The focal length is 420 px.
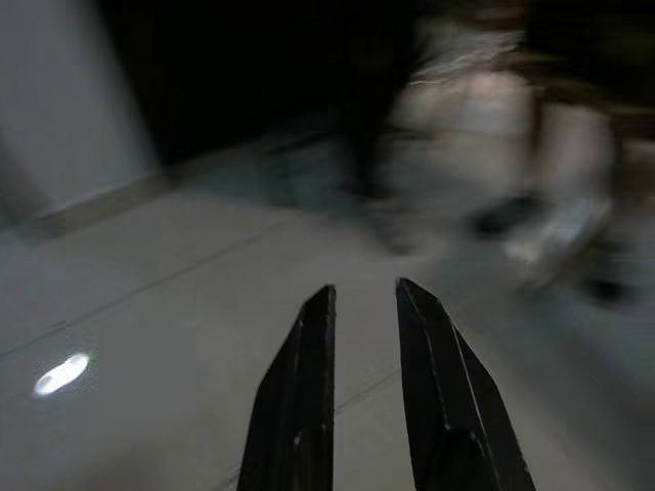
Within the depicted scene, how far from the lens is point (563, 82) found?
0.902 m

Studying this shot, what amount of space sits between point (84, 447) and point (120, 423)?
0.248 ft

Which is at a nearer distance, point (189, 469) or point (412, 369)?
point (412, 369)

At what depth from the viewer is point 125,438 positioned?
863 mm

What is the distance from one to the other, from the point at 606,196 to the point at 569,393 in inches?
18.26

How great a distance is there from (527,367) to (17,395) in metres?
1.125

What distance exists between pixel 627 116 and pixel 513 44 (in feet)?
0.930

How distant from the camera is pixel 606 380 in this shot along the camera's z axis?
0.888m

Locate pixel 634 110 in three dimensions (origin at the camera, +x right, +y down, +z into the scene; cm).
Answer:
(61.6, -26.9, 85.1)

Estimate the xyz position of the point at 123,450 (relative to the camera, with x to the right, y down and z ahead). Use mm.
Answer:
(-421, 422, 849)

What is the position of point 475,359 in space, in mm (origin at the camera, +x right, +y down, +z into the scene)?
(27, 22, 80)

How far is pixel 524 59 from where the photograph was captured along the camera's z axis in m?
0.929

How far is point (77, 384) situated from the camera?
941 millimetres

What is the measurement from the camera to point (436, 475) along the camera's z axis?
0.071 meters

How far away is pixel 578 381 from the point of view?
889 millimetres

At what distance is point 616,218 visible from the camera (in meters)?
0.976

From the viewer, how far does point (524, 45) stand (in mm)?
916

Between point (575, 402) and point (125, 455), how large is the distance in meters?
0.925

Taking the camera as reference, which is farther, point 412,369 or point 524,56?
point 524,56

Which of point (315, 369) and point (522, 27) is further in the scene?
point (522, 27)

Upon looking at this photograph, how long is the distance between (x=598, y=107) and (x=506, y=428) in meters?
1.032
